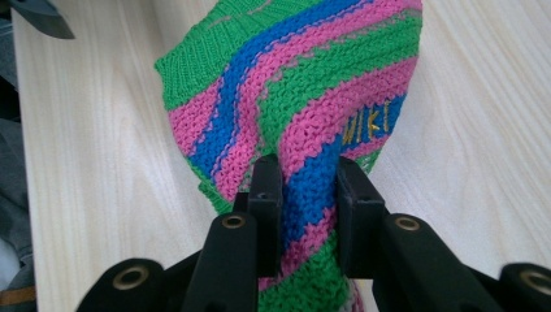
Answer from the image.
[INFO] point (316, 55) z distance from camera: 0.086 meters
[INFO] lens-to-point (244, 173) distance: 0.093 meters
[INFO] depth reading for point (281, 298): 0.077 meters
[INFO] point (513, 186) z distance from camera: 0.158 meters
